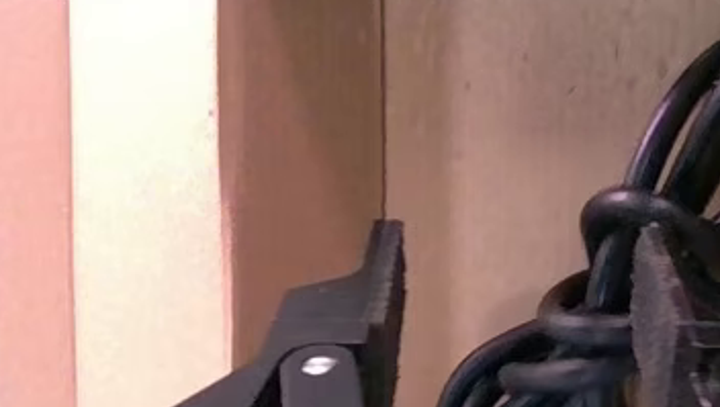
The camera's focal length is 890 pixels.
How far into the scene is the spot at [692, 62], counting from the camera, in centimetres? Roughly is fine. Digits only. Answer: 20
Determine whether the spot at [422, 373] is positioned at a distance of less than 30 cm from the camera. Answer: yes
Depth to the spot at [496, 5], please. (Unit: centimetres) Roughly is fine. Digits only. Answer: 23
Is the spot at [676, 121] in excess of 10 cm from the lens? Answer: yes
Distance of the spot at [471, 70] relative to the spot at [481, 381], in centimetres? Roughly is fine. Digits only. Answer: 9
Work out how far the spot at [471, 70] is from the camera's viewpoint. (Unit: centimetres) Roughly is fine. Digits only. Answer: 24
